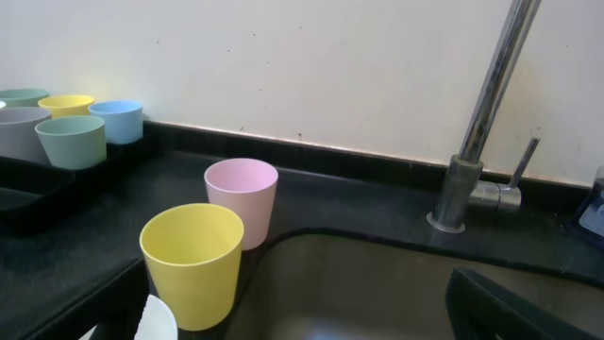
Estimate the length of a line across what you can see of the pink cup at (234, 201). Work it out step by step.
True span ~ 6.8 cm
Edge pixels: (207, 196), (272, 209)
Span in pixels = sqrt((272 - 207)**2 + (209 - 196)**2) = 66 px
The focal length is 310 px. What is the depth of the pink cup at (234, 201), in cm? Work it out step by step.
Distance from the camera = focal length * true span / span in pixels = 310 * 6.8 / 66 = 31.9 cm
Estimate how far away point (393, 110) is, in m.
0.472
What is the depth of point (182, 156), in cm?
53.2
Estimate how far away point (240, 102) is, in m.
0.509
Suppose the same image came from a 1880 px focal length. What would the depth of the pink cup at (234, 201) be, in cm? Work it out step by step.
Distance from the camera = focal length * true span / span in pixels = 1880 * 6.8 / 66 = 193.7 cm
